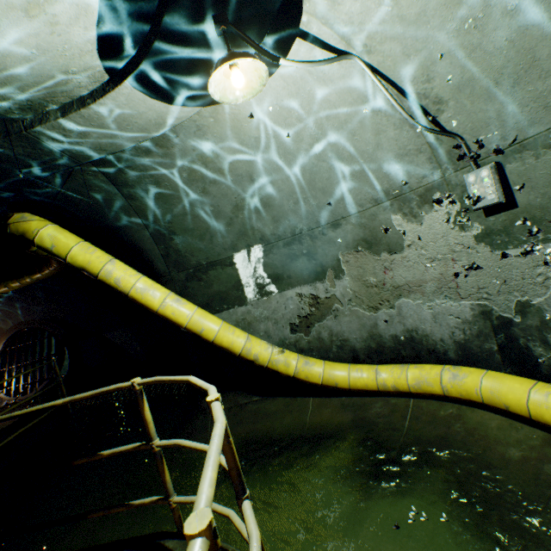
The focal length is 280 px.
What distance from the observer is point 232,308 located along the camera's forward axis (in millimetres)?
5355

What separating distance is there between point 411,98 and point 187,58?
2.23m

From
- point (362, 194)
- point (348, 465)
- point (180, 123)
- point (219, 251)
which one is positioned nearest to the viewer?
point (180, 123)

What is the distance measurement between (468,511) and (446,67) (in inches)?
159

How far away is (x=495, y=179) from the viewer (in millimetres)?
2672

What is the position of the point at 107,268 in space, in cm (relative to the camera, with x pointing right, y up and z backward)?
(-247, 11, -405)

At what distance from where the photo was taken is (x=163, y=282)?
537 centimetres

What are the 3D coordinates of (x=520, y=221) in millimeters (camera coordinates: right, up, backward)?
(853, 187, -960)

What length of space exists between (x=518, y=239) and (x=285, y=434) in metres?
4.06

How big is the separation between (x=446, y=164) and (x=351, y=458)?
12.4ft

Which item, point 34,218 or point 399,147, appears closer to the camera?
point 399,147

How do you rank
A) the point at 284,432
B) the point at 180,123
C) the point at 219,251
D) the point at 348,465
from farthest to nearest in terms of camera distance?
the point at 219,251 > the point at 284,432 > the point at 348,465 > the point at 180,123

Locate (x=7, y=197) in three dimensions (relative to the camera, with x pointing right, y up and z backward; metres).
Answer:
(-3.67, 1.06, -3.77)

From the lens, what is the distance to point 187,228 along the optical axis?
493 cm

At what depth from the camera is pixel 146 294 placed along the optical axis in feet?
13.7

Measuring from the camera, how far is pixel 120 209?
14.8 feet

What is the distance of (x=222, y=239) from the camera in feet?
16.6

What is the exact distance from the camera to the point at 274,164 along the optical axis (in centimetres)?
412

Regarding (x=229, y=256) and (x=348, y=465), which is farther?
(x=229, y=256)

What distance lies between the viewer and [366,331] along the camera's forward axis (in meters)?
4.61

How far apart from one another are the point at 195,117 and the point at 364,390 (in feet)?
14.9

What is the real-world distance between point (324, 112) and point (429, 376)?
12.1 feet

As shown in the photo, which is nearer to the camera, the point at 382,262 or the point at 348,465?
the point at 348,465
